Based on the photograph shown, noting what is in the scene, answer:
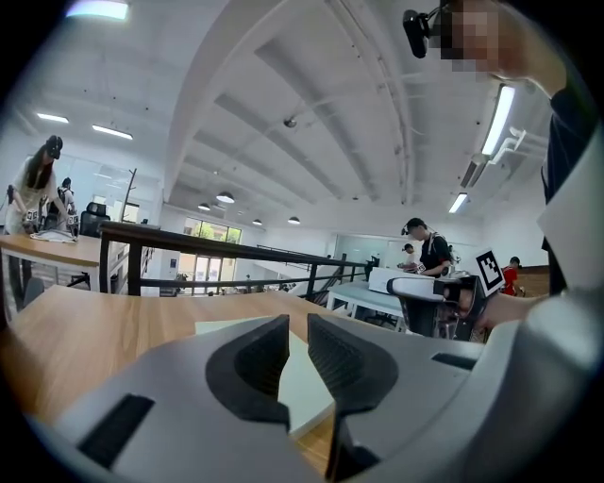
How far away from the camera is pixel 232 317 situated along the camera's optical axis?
1.620 ft

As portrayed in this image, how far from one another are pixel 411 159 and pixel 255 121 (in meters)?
3.703

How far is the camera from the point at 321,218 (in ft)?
22.522

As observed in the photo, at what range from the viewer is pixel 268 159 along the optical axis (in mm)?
4240

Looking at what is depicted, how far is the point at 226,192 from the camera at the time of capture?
3759 mm

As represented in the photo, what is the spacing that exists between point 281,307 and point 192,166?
613.9cm

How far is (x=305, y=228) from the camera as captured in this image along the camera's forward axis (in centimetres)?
724.9

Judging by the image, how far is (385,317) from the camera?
223.7cm

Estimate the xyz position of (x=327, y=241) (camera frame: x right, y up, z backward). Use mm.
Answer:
(1217, 99, -6647)

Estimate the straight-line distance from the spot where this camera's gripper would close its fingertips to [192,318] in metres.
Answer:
0.531

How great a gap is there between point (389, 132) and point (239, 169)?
15.779ft

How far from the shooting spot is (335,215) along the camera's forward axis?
21.326 ft

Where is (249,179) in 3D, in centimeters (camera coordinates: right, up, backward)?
(-214.6, 265.5, -550.1)

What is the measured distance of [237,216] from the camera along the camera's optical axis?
7.304 m

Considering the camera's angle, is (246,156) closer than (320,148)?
No

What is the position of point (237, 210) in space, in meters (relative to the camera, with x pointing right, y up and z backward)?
(-3.415, 1.738, -7.209)

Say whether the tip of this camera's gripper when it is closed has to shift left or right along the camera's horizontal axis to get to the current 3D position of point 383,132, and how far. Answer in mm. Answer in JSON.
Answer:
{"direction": "right", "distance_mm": 1703}

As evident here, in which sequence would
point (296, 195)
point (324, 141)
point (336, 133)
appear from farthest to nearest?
point (296, 195) > point (324, 141) > point (336, 133)

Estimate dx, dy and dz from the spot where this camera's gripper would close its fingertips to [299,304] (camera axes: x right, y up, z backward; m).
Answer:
(-0.016, -0.300, -0.679)

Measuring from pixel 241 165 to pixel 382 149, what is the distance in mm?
4385

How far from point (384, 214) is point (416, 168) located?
256.7 centimetres

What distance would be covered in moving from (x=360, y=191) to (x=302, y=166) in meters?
2.707

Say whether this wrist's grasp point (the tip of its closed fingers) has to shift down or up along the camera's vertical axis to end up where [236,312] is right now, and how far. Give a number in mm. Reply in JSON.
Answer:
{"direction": "down", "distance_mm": 238}

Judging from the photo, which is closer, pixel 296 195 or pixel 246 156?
pixel 246 156

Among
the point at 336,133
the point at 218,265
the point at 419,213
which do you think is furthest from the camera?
the point at 218,265

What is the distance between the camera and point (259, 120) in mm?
2682
